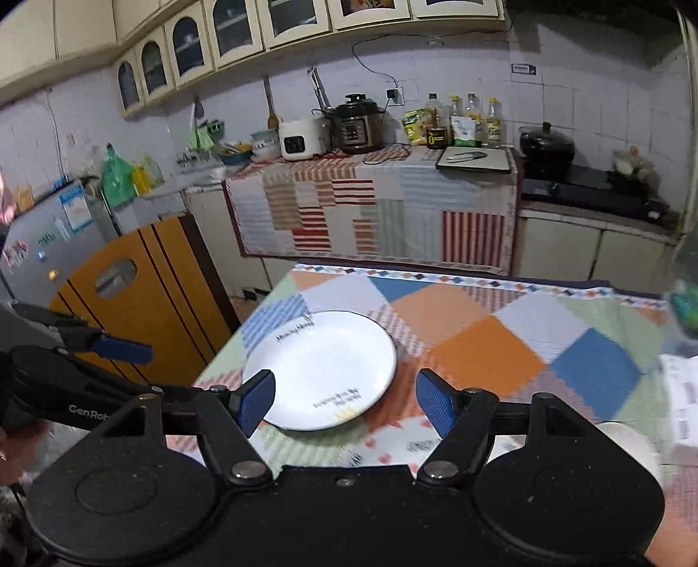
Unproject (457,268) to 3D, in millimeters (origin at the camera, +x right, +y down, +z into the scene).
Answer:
(476, -142, 1307)

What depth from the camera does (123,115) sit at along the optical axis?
1632mm

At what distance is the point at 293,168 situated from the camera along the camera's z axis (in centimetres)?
138.2

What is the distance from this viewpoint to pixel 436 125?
4.182ft

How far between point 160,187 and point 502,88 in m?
2.219

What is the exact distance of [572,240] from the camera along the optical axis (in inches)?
39.81

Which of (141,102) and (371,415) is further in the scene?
(141,102)

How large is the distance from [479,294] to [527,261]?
843mm

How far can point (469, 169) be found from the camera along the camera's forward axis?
3.400ft

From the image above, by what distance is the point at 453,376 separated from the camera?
388 millimetres

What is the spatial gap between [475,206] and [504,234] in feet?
0.533

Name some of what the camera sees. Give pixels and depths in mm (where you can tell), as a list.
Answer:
- white cup [631,440]
- white plate [323,371]: 429 mm
- striped cloth [370,206]: 1291 mm

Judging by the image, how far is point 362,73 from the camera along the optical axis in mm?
1299

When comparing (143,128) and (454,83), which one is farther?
(143,128)

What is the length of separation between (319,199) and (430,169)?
19.59 inches

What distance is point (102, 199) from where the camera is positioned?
5.566 ft

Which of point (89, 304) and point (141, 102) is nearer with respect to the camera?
point (89, 304)

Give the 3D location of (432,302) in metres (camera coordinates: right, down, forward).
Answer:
(0.142, 0.000, 0.510)
